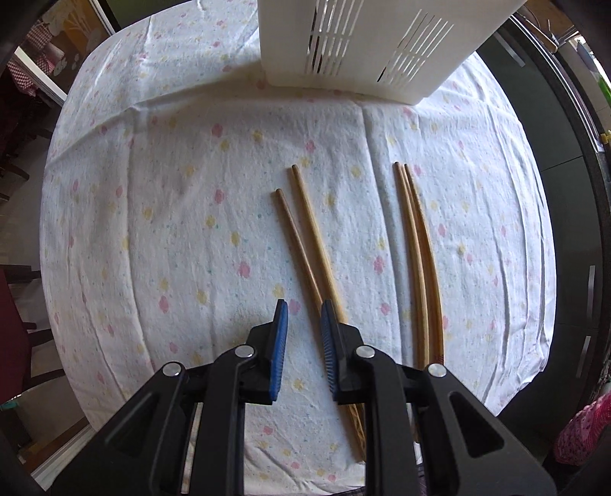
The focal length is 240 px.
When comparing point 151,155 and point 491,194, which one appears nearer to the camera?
point 151,155

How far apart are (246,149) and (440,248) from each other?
155 millimetres

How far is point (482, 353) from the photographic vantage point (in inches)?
6.09

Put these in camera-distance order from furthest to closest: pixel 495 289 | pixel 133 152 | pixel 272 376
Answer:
pixel 495 289 > pixel 133 152 > pixel 272 376

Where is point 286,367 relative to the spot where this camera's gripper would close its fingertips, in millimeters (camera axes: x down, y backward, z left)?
(41, -8, 11)

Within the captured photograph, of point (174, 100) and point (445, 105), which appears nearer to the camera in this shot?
point (174, 100)

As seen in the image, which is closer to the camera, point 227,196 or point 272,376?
point 272,376

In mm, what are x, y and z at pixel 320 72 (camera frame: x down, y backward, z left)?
(-125, -131, -12)

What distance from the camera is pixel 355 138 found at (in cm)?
15.0

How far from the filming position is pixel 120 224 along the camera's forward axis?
0.131m

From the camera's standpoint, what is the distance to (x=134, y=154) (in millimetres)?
135

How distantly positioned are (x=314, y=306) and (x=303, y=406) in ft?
0.243

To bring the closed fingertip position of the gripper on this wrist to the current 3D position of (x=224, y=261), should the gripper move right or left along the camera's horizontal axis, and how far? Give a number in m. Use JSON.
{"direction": "left", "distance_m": 0.048}

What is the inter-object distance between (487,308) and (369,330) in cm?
12.1

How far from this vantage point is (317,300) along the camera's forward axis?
140 mm

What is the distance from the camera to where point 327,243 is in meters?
0.146

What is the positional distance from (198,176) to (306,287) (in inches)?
3.98

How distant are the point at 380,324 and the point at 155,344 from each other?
0.155 meters

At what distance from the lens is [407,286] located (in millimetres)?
149

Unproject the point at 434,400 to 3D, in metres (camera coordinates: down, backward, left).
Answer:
(0.045, -0.052, -0.039)

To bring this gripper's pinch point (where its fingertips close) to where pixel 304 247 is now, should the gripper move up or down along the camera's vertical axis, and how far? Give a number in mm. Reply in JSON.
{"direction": "up", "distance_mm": 36}

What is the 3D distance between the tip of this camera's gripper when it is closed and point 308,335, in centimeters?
2.2

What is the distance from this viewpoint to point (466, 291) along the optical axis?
155mm

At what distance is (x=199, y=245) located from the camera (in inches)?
5.41

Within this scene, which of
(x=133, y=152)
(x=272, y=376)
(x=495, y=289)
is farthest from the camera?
(x=495, y=289)

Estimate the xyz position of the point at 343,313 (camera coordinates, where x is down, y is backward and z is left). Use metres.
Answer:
(0.040, -0.144, -0.025)

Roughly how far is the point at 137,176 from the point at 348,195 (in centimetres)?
15.3
